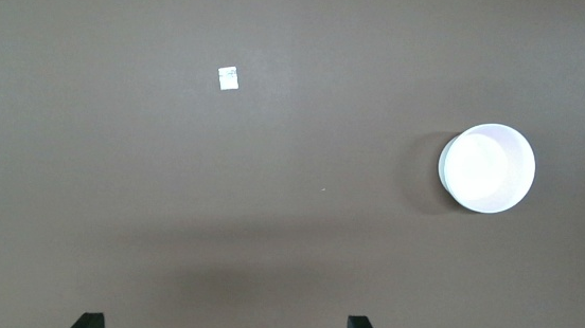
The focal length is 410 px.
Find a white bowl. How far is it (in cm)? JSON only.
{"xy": [486, 164], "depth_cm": 57.9}
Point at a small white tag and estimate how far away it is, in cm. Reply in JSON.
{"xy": [227, 73], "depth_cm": 57.4}
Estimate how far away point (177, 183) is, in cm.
58.4
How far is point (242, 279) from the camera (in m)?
0.595
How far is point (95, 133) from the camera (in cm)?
57.8
